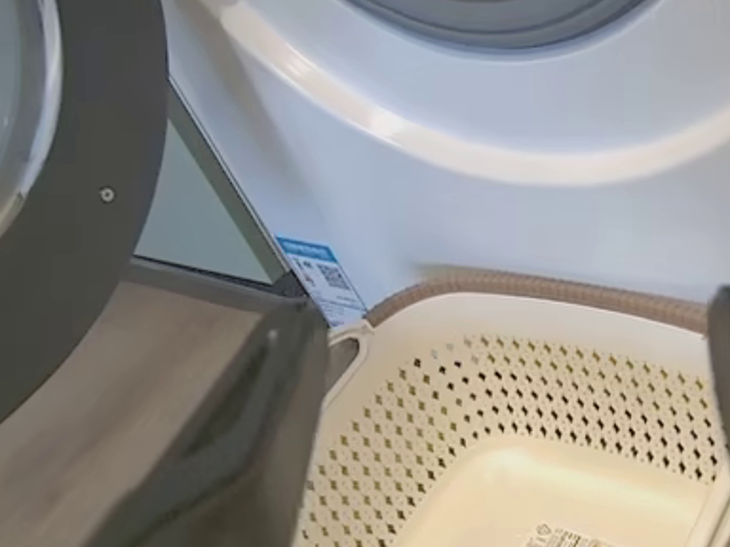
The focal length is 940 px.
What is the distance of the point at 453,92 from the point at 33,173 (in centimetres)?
23.6

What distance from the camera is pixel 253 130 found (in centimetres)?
68.9

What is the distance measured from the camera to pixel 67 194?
0.55 m

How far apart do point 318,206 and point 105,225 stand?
0.594 ft

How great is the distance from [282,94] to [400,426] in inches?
9.56

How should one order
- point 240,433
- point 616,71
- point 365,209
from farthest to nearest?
point 365,209 > point 616,71 > point 240,433

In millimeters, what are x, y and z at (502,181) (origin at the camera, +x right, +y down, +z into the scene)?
(82, -54, 547)

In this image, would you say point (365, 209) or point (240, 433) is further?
point (365, 209)

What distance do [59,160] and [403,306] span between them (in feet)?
0.77

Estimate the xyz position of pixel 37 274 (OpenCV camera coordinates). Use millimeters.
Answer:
(-179, 0, 546)

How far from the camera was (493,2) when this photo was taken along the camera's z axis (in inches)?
18.75

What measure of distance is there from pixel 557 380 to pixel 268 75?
11.17 inches

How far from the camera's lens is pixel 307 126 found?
639 millimetres

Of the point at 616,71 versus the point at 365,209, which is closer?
the point at 616,71

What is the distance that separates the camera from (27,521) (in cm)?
90.0

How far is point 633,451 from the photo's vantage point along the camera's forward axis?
2.023 ft

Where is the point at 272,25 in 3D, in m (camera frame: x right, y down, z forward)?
(-0.058, -0.156, 0.592)

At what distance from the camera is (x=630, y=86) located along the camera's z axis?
1.481 feet

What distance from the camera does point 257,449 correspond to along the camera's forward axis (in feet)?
0.27

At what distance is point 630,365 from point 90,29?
37.5 centimetres

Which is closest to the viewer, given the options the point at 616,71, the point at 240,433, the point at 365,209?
the point at 240,433

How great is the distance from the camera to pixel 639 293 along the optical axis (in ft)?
1.78
